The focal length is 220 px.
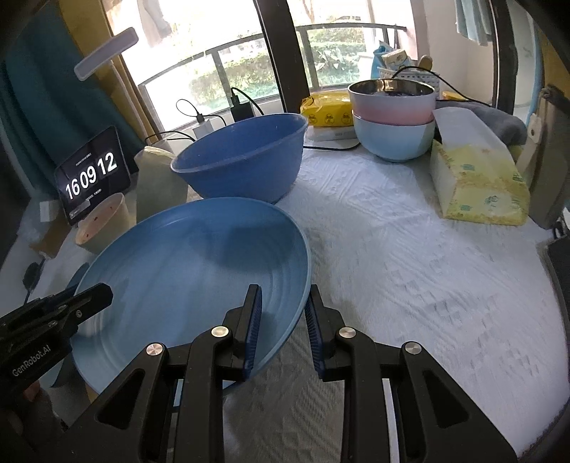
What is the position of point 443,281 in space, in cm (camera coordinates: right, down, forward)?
(13.4, 4.0, 14.4)

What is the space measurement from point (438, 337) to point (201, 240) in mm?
222

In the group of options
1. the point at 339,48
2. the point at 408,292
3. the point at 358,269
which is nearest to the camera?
the point at 408,292

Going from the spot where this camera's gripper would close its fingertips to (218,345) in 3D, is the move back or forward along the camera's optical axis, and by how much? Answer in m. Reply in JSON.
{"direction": "back", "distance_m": 0.058}

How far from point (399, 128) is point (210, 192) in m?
0.224

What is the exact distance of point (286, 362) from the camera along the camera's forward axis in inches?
5.48

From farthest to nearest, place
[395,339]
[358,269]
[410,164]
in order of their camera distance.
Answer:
[410,164] → [358,269] → [395,339]

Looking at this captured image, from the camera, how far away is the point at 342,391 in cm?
11.5

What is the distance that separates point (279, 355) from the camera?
14.4 centimetres

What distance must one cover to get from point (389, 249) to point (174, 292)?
0.629 ft

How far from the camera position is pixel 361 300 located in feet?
0.519

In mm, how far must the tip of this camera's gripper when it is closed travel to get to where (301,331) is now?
47

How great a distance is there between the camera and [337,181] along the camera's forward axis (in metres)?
0.267

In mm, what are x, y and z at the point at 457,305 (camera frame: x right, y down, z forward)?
(139, 57, 125)

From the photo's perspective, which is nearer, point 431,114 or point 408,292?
point 408,292

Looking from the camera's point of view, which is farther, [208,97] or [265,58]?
[208,97]

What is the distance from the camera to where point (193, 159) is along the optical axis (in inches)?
10.43

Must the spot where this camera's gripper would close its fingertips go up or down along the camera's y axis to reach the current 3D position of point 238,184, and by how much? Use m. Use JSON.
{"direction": "up", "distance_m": 0.083}

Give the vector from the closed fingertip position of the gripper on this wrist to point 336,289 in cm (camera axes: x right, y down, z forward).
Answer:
(4.3, 1.0, 4.1)

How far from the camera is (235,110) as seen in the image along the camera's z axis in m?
0.352

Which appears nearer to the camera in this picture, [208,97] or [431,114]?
[431,114]

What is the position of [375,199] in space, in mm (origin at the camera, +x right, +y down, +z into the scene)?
(105, -37, 229)

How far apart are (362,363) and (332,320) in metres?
0.028

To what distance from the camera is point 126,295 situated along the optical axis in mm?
158

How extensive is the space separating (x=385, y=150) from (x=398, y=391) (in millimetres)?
265

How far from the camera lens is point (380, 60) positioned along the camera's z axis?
0.284 metres

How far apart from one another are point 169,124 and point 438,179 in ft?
7.344
